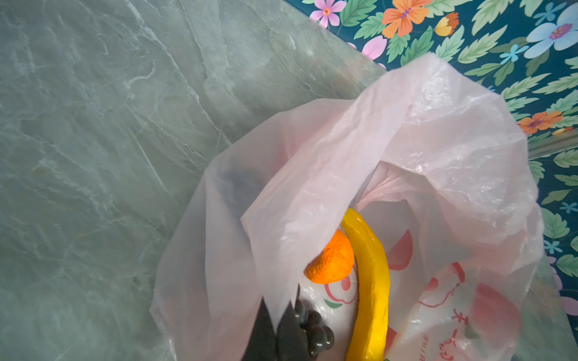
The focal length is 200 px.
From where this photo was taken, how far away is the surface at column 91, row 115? 17.2 centimeters.
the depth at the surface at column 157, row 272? 16.1 centimeters.
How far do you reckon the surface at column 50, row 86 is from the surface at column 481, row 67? 68.4 centimeters.
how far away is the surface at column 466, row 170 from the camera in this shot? 19.1 centimeters.
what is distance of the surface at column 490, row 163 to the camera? 18.2 centimeters.
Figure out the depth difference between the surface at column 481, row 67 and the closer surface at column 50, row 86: 25.8 centimeters.
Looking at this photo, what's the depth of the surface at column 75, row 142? 16.3 centimeters.
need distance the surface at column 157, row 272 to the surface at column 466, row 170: 28.6 centimeters.
